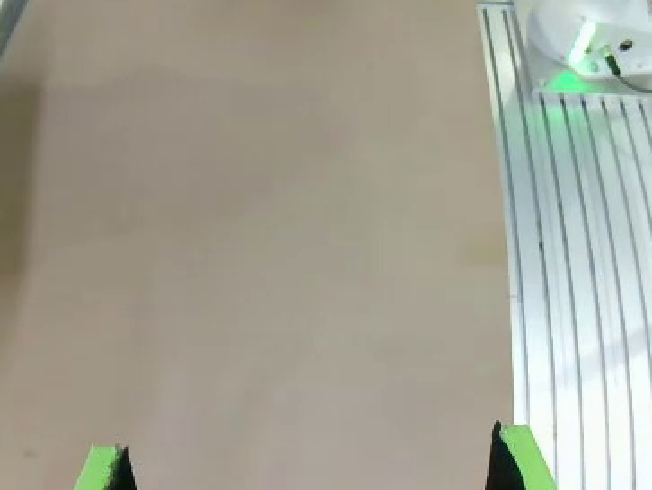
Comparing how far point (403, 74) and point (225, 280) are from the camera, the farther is point (403, 74).
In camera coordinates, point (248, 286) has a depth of 578 mm.
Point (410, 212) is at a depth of 607 mm.
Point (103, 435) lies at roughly 515 mm from the camera.
